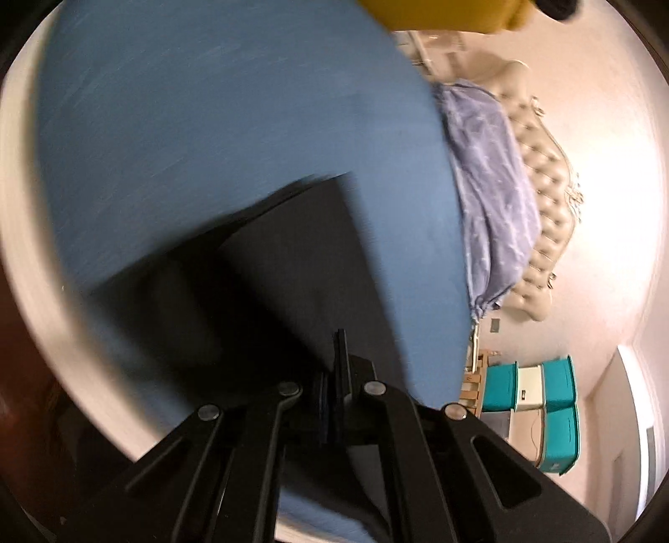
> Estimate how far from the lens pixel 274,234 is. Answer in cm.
14.7cm from the camera.
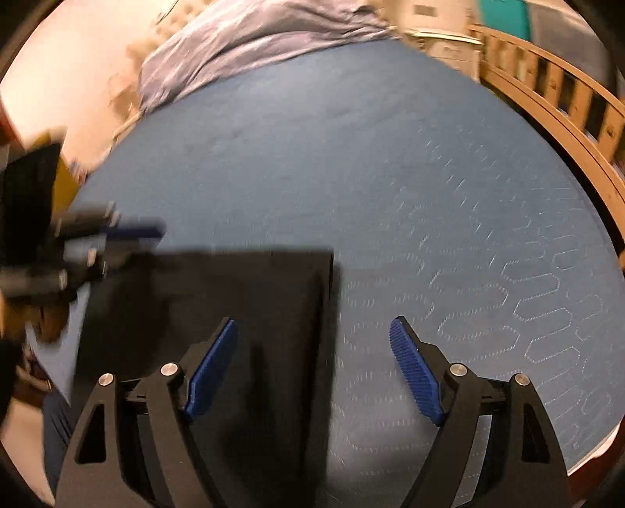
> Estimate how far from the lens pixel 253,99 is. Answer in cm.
45.9cm from the camera.
